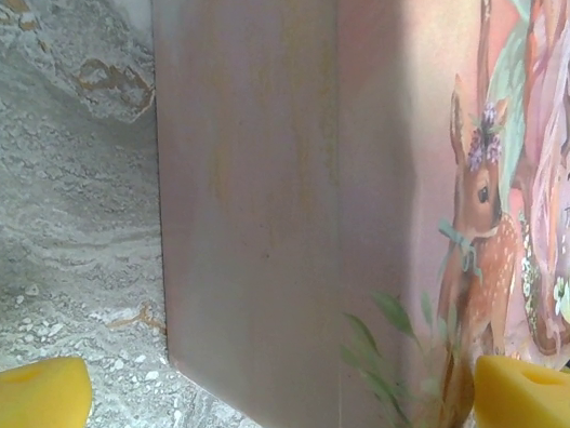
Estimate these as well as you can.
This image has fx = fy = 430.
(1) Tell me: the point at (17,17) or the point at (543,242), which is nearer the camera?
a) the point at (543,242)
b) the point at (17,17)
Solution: b
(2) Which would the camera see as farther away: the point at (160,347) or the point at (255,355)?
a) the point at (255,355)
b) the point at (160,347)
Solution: b
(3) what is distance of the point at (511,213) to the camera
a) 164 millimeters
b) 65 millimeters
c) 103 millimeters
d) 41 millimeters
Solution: c
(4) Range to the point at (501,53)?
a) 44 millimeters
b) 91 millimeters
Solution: b
